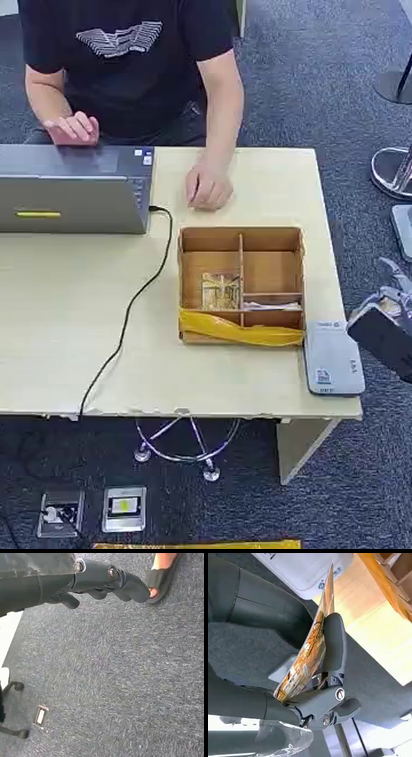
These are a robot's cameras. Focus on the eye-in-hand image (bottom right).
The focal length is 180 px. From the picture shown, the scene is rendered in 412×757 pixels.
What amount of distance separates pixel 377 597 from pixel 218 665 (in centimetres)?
125.3

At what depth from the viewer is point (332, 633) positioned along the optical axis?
0.411ft

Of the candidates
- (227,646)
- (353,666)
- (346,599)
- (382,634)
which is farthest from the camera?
(353,666)

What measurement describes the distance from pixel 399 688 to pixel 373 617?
7.521ft

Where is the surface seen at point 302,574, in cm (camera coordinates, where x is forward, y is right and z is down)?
(21.6, -0.8, -9.5)

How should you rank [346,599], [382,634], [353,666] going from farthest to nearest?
[353,666] → [382,634] → [346,599]

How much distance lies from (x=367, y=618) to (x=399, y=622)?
0.08 metres

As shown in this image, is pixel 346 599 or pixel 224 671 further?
pixel 224 671

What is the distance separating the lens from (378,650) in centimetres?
39.9

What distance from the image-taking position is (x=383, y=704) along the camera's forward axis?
8.391 feet

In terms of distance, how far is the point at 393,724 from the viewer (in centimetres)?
333.8

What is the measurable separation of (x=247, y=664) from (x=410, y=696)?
2.37m

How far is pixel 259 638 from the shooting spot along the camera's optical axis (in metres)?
1.21

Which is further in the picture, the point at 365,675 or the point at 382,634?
the point at 365,675

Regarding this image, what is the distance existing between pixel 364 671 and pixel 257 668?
3.295ft

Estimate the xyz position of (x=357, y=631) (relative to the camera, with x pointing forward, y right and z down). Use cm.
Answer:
(34.1, 9.0, -4.4)

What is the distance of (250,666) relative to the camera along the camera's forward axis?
1.38 meters

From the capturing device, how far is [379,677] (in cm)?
197.9

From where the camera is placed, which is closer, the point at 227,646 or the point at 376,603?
the point at 376,603

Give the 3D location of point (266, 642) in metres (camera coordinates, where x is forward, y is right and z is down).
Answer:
(1.249, -0.288, -0.084)

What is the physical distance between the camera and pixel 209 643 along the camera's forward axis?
1143mm

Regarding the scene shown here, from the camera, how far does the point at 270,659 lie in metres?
1.37

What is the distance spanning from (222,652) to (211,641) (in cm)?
10.2
